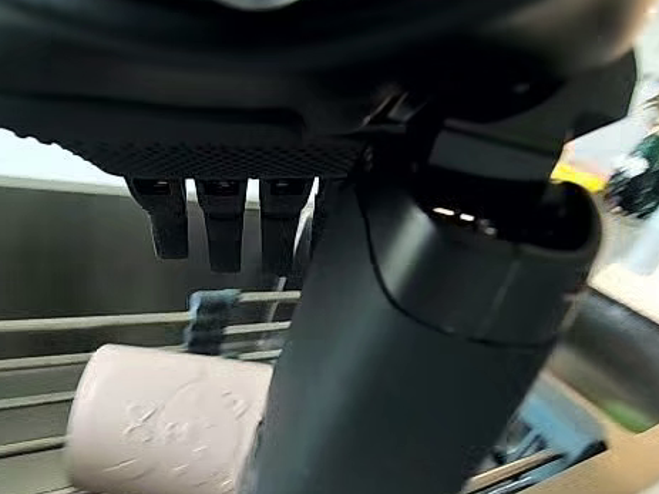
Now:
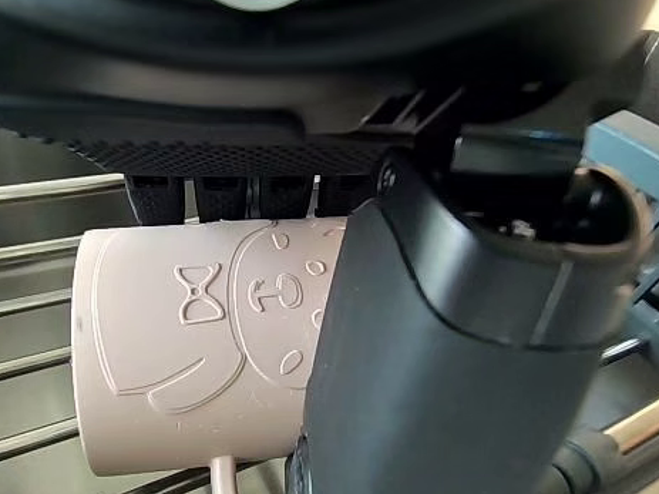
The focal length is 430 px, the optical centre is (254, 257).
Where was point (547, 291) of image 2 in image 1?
on the gripper
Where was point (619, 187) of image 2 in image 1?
on the gripper
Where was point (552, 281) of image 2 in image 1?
on the gripper
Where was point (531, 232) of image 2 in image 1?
on the gripper
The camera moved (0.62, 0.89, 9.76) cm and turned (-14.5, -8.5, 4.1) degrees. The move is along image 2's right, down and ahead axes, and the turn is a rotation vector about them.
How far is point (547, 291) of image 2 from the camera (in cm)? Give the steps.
In image 1: it moves with the camera, so can't triangulate
Estimated depth ≈ 5.4 cm
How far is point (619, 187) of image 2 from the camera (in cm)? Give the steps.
In image 1: it moves with the camera, so can't triangulate
Estimated depth ≈ 6.0 cm
